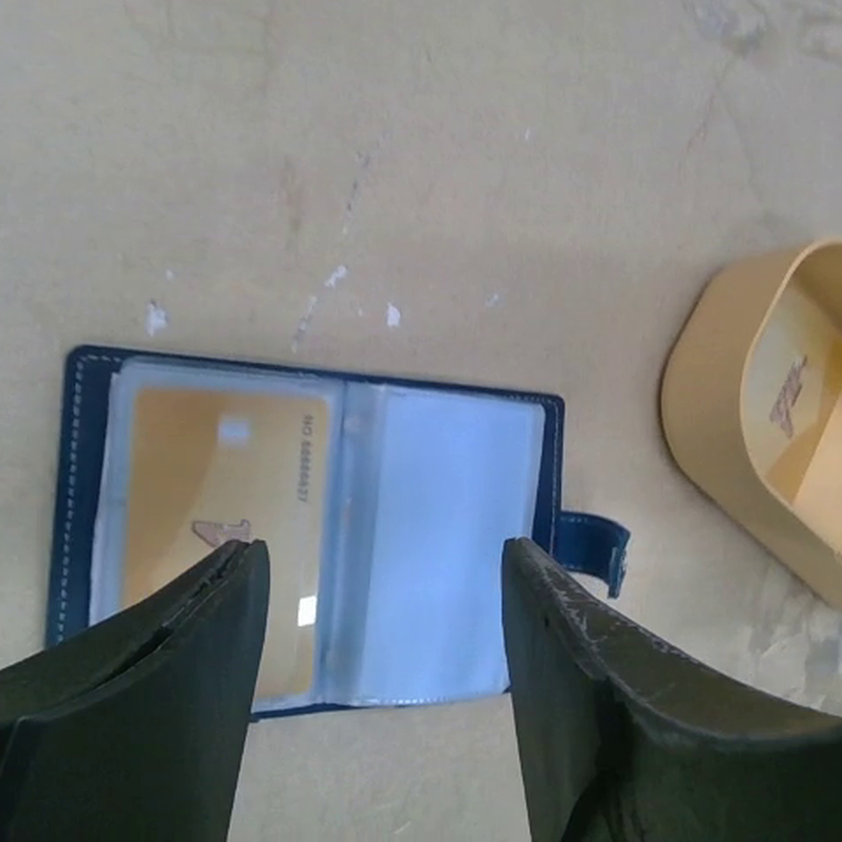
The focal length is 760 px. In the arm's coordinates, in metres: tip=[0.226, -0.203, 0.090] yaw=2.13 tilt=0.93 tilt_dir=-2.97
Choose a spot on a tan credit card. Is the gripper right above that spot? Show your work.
Tan credit card: pixel (227, 446)
Going straight down, the gripper lands at: (278, 517)
Offset right in the picture: about -0.015 m
Offset up in the picture: about 0.020 m
Picture right, in the arm's axes = (cos(yaw), sin(yaw)) = (cos(2.13), sin(2.13)) = (-0.531, 0.848)
Picture up, in the arm's axes = (-sin(yaw), cos(yaw)) = (-0.848, -0.531)
Move = offset right * picture right + offset up * picture up = -0.015 * (-0.531, 0.848) + 0.020 * (-0.848, -0.531) = (-0.009, -0.023) m
Target = tip + move = (0.226, -0.203) + (-0.009, -0.023) = (0.217, -0.226) m
Length of the move = sqrt((-0.009)^2 + (-0.023)^2) = 0.025 m
Lined up (within 0.02 m)? 0.025 >= 0.02, so no
